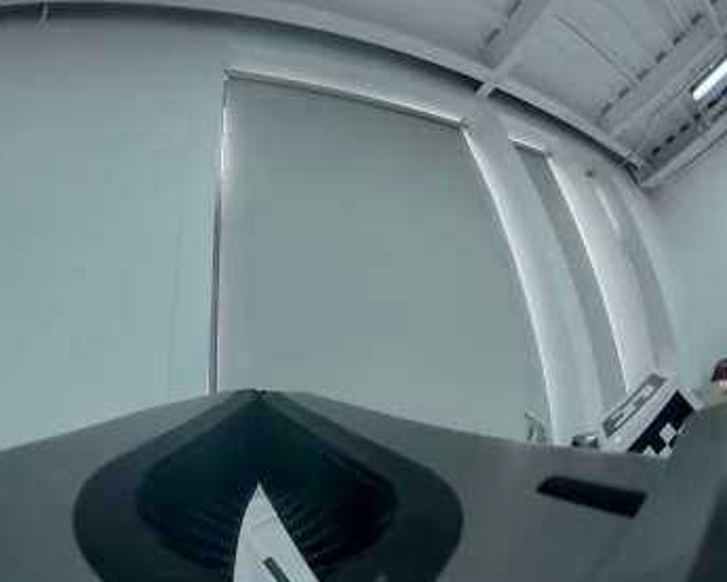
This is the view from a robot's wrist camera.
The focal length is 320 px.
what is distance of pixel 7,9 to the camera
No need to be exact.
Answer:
The depth is 53cm.
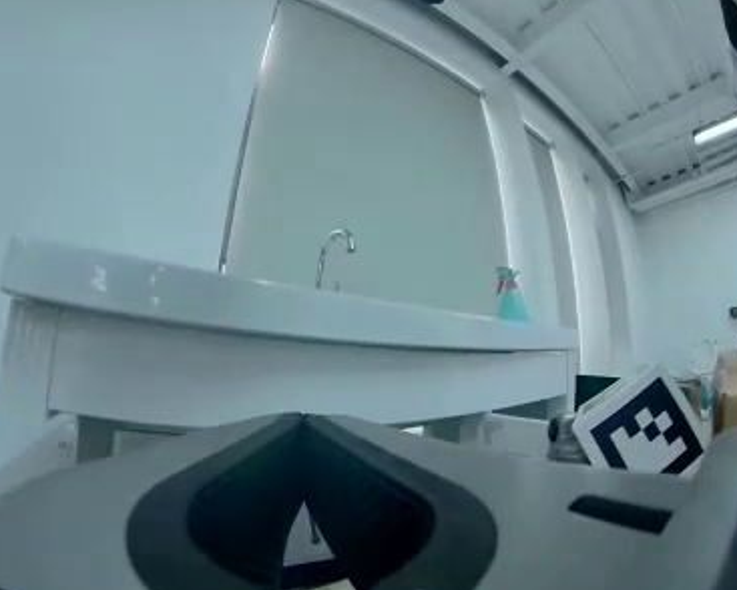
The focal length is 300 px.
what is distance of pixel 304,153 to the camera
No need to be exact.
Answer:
The depth is 105cm.
